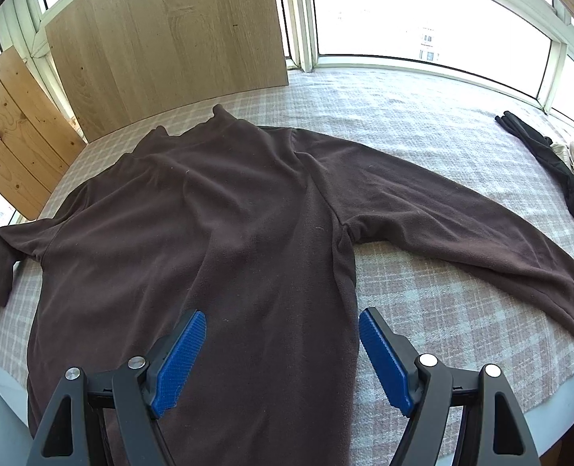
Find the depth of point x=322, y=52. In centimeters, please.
49.3 cm

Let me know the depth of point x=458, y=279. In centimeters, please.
18.9 cm

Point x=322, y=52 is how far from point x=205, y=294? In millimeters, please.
609 mm

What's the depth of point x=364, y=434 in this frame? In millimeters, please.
131 mm

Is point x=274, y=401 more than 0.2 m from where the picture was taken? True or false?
false

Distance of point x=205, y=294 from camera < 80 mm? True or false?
false

